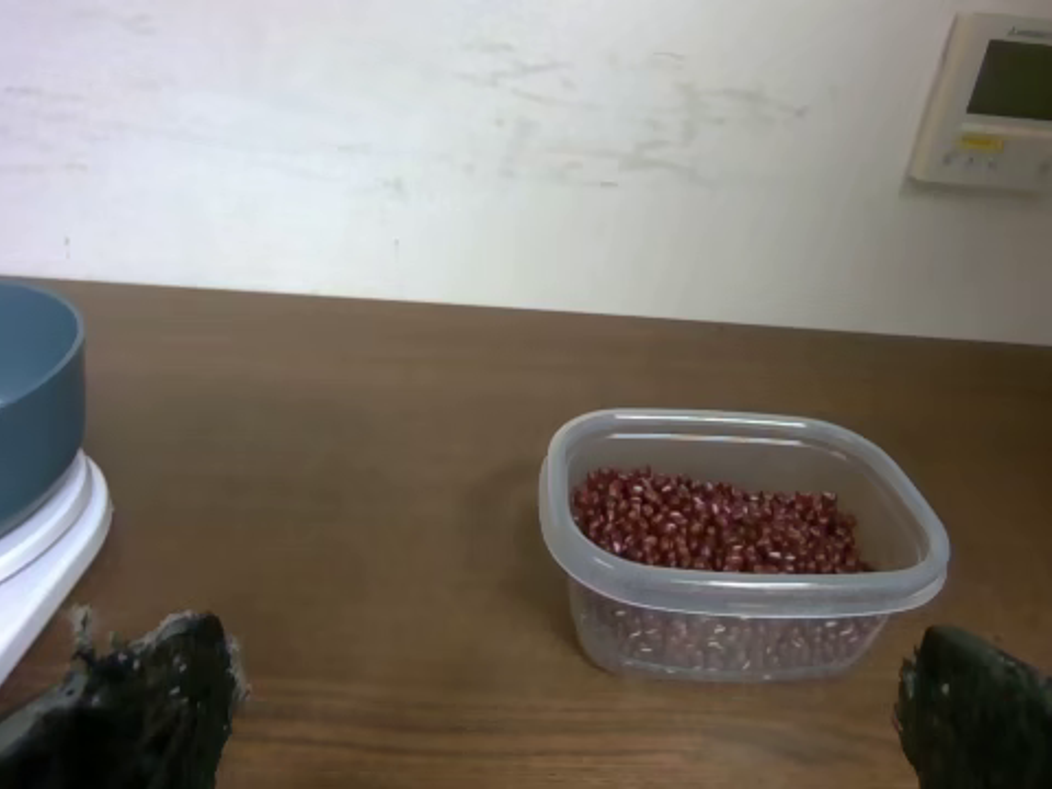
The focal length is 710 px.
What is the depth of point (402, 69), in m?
0.53
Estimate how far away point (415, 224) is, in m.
0.59
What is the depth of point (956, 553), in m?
0.39
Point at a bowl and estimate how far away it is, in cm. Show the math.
Pixel: (673, 623)
Edge pixels: (546, 545), (947, 545)
Span in the image = 947 - 546 = 401 px
Real span ~ 15.5 cm
Depth = focal length * real span / span in the image = 710 * 15.5 / 401 = 27.4 cm
